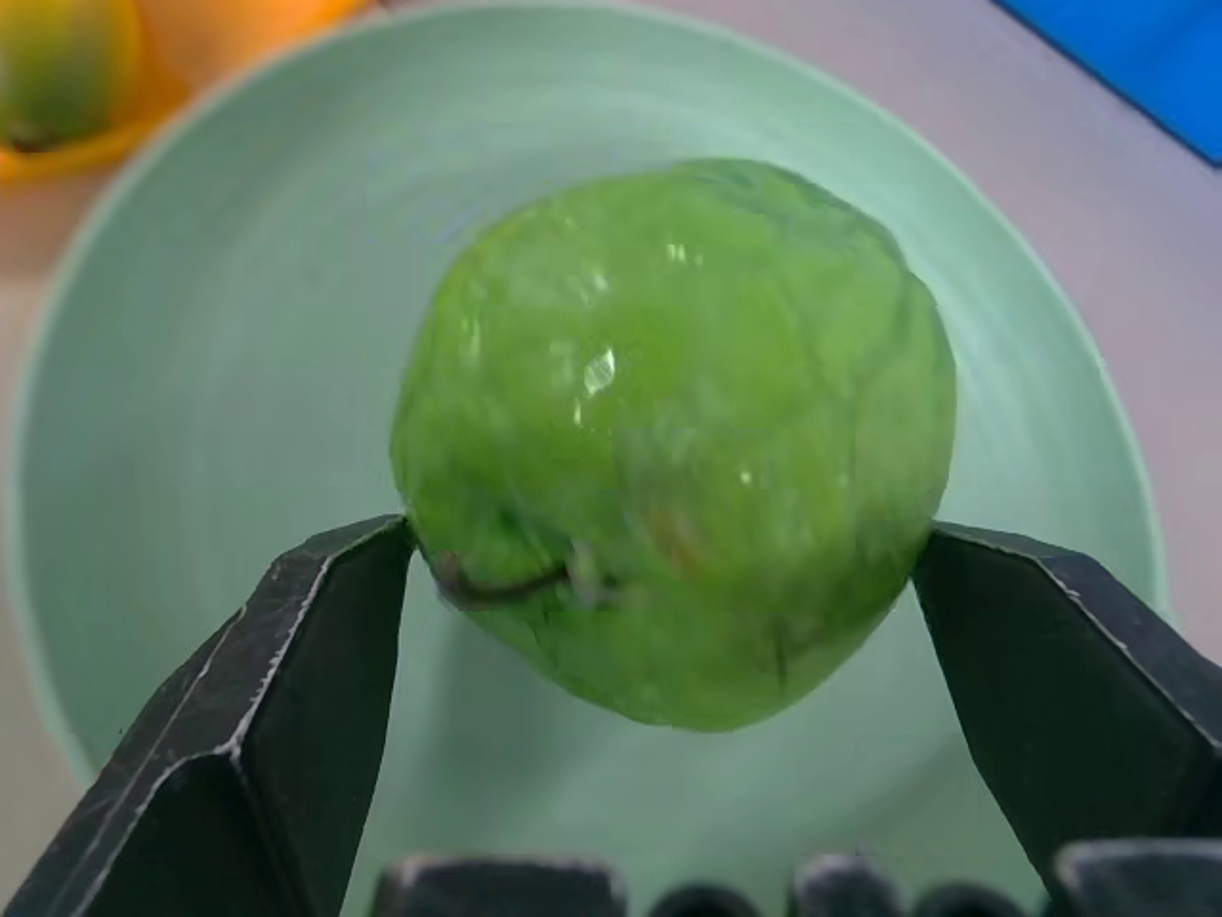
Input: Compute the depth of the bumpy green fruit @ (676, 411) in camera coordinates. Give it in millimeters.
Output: 73 mm
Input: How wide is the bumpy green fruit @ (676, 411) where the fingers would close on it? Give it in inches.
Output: 2.4 in
